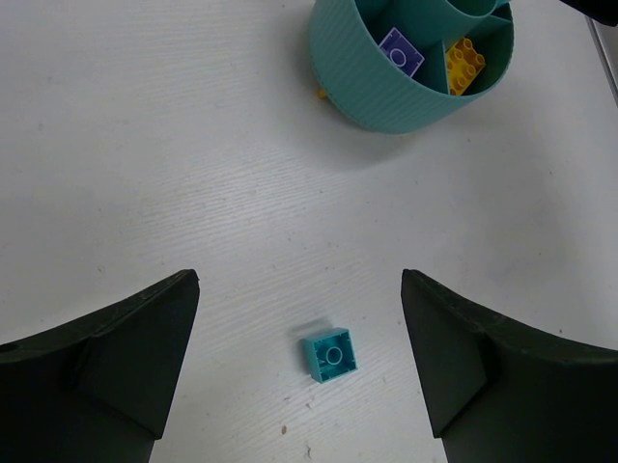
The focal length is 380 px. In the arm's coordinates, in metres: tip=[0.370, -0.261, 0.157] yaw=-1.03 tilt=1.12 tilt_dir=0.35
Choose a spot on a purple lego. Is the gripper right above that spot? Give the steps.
Purple lego: at (396, 45)
Going straight down, the gripper lands at: (232, 293)
Error right in the picture: about 0.094 m
Error up in the picture: about 0.172 m
Picture right, in the arm's axes = (cos(yaw), sin(yaw)) = (cos(-1.03), sin(-1.03)) = (0.515, -0.857)
Picture up, in the arm's axes = (-sin(yaw), cos(yaw)) = (0.857, 0.515)
Move = error right * picture right + error up * picture up = 0.094 * (0.515, -0.857) + 0.172 * (0.857, 0.515) = (0.196, 0.008) m
New position = tip + move = (0.370, -0.261) + (0.196, 0.008) = (0.566, -0.253) m
Distance to move = sqrt(0.196^2 + 0.008^2) = 0.196 m
Lined up (within 0.02 m)? 0.196 >= 0.02, so no
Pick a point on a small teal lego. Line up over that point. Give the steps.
Small teal lego: at (329, 351)
Going straight down, the gripper lands at: (232, 293)
Error right in the picture: about 0.074 m
Error up in the picture: about -0.043 m
Picture right, in the arm's axes = (cos(yaw), sin(yaw)) = (cos(-1.03), sin(-1.03)) = (0.515, -0.857)
Picture up, in the arm's axes = (-sin(yaw), cos(yaw)) = (0.857, 0.515)
Move = error right * picture right + error up * picture up = 0.074 * (0.515, -0.857) + (-0.043) * (0.857, 0.515) = (0.001, -0.086) m
New position = tip + move = (0.370, -0.261) + (0.001, -0.086) = (0.371, -0.347) m
Distance to move = sqrt(0.001^2 + (-0.086)^2) = 0.086 m
Lined up already (within 0.02 m)? 0.086 >= 0.02, so no
